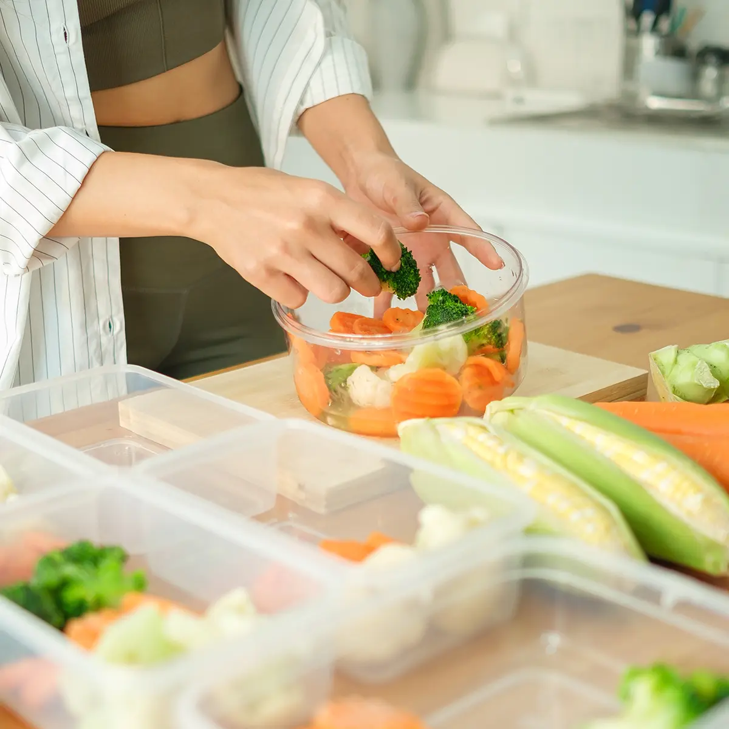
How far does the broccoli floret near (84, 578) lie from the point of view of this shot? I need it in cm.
68.9 centimeters
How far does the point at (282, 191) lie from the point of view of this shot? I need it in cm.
94.6 centimeters
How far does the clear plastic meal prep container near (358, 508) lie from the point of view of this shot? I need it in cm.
78.9 centimeters
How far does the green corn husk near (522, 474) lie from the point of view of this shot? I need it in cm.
76.0 centimeters
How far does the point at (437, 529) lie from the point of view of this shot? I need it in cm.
70.4 centimeters
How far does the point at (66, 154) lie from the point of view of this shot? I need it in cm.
101.3 centimeters
